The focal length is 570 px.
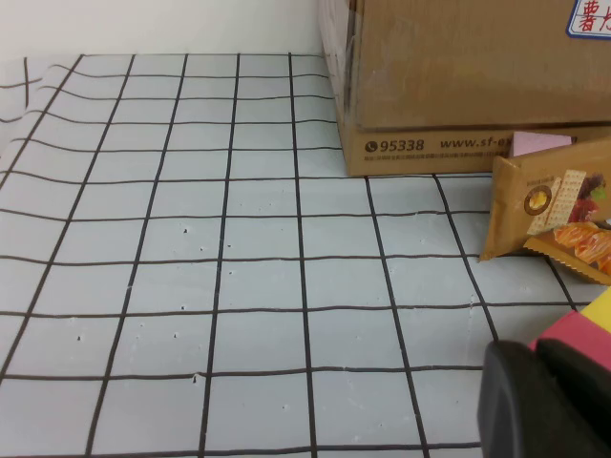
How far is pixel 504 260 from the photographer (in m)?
0.339

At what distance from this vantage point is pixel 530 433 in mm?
78

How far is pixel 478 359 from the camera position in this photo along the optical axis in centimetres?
28.5

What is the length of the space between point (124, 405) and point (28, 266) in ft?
0.395

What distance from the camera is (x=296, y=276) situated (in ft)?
1.076

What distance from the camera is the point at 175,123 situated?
1.517 feet

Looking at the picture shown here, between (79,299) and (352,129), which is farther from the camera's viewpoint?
(352,129)

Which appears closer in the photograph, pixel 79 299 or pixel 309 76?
pixel 79 299

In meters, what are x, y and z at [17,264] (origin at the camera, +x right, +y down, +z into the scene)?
(-0.165, 0.016, 0.337)

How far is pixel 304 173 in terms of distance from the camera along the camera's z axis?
407 millimetres

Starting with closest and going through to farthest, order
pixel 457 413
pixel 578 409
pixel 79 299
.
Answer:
pixel 578 409 < pixel 457 413 < pixel 79 299

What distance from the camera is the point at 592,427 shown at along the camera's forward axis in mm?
82

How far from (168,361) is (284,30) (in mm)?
372

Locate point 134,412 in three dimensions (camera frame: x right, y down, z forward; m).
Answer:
(-0.076, 0.080, 0.262)

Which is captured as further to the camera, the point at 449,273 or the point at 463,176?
the point at 463,176

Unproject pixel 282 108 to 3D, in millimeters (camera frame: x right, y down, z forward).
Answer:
(-16, -107, 479)

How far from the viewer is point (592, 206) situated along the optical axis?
1.126 ft

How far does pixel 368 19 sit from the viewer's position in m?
0.322

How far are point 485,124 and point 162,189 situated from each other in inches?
8.59

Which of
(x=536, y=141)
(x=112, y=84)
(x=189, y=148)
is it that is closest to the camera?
(x=536, y=141)

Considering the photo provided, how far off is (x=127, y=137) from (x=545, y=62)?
298 mm

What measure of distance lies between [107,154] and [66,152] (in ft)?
0.100

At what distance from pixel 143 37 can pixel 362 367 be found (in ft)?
1.344
